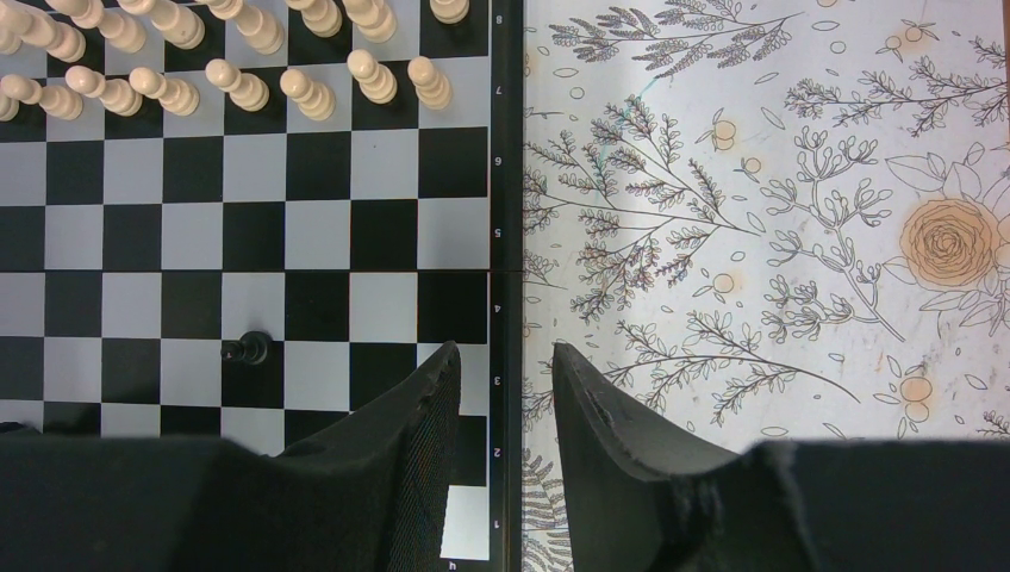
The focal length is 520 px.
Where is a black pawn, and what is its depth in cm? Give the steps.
Location: (247, 350)
Endpoints: (222, 347), (268, 347)
Size in the image = 268 - 222 = 46 px
Real size ≈ 2.1 cm
Distance from the camera = focal length * real size / size in the image = 520 * 2.1 / 46 = 23.7 cm
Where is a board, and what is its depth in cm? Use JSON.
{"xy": [219, 223], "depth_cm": 24.2}
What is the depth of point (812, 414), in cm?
22.9
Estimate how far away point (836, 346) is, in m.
0.23
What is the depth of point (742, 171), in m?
0.23
